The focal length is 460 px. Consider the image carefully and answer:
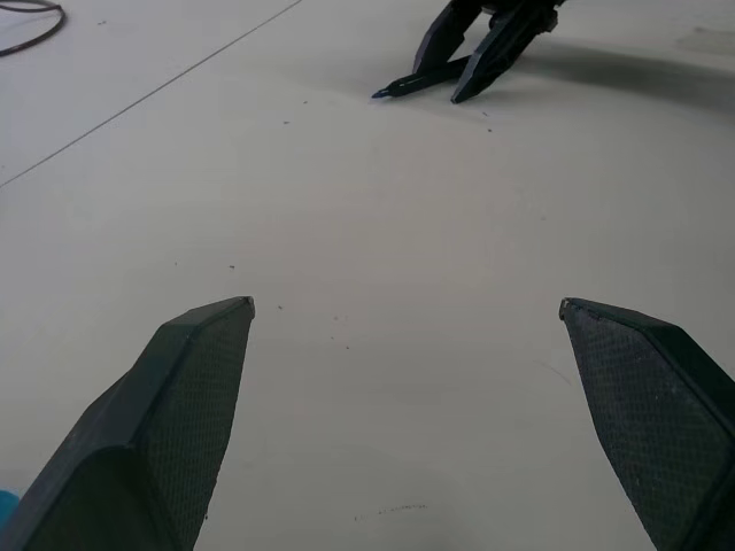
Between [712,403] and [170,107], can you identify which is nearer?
[712,403]

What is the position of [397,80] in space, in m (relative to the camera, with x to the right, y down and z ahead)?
(0.018, -0.125, 0.287)

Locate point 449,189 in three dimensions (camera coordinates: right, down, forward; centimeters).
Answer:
(4.0, -4.4, 22.6)

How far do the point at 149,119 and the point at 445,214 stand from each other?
0.621ft

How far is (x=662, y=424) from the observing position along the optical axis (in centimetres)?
6.9

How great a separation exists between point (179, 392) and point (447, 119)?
9.57 inches

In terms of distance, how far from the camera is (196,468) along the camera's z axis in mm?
71

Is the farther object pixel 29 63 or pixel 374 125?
pixel 29 63

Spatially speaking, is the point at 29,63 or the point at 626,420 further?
the point at 29,63

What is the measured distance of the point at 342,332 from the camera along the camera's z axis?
16.3cm

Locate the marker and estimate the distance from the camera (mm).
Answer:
[418,82], 289 mm

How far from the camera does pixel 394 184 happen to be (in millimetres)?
228

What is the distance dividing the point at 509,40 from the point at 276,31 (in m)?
0.189

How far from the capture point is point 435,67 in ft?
0.982

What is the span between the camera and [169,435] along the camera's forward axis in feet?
0.206

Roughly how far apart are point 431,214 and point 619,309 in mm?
131

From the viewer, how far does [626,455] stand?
7.9 cm

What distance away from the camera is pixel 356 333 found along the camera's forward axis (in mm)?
163
